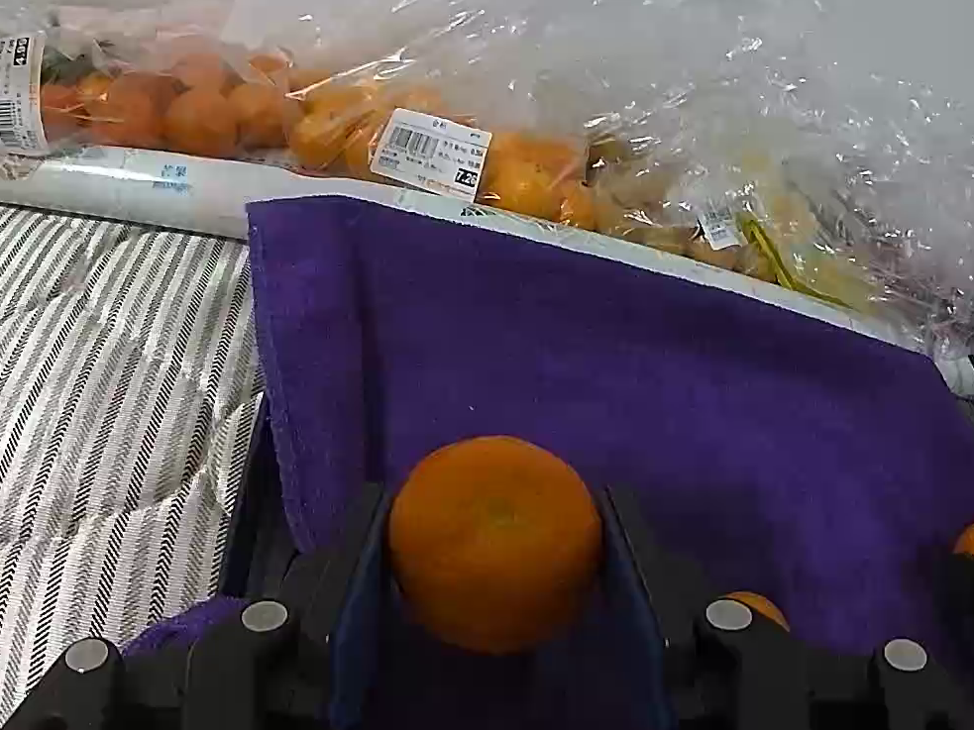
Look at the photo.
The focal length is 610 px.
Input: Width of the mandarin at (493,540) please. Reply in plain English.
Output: Best guess: 0.038 meters.
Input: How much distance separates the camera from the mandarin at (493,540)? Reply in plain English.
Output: The depth is 0.098 meters.
